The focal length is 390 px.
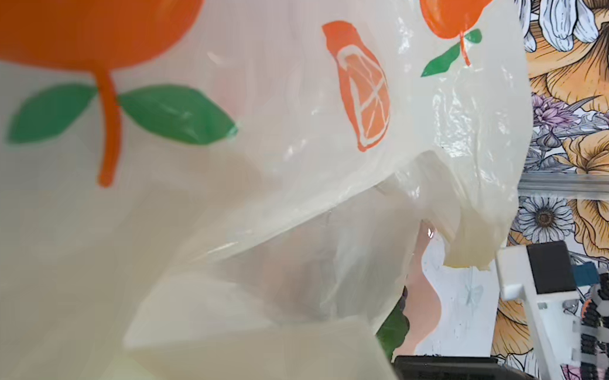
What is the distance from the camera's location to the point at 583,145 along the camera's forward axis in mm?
695

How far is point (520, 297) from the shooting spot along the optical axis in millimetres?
236

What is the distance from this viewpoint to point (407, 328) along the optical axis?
322 millimetres

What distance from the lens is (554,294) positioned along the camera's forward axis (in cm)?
22.1

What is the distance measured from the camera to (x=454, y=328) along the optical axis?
606 millimetres

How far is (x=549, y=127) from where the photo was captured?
68.9 centimetres

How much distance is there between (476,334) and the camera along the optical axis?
0.678 m

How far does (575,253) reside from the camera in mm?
766
